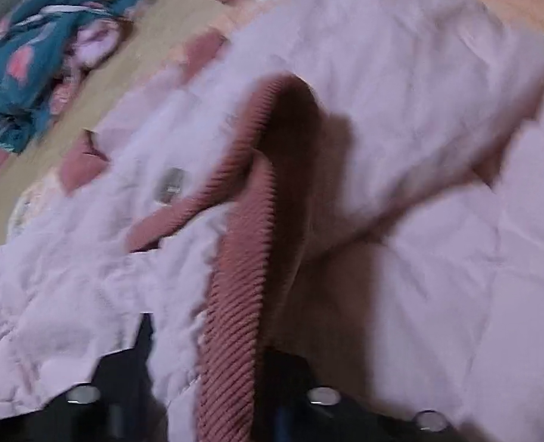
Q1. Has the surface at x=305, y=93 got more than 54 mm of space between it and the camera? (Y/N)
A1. Y

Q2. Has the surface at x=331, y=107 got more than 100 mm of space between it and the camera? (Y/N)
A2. Y

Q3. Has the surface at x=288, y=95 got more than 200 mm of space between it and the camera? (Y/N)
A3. N

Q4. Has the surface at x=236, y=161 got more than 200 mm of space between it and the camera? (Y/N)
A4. N

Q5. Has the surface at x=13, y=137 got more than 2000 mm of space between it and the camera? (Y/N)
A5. N

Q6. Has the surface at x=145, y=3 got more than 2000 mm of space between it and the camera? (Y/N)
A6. N

